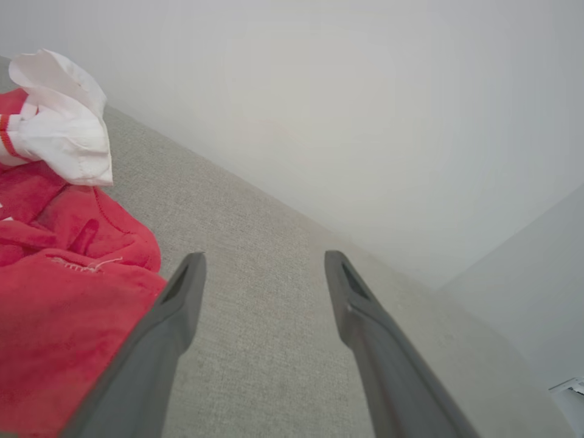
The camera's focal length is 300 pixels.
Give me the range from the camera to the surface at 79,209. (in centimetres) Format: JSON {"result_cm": 19.5}
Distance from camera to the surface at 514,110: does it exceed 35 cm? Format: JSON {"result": true}
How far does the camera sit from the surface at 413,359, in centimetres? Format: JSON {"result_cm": 6.6}
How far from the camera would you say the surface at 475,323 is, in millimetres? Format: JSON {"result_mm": 500}
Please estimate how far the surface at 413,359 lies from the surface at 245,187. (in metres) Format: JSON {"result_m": 0.358}
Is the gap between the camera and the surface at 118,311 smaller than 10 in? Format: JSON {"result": true}
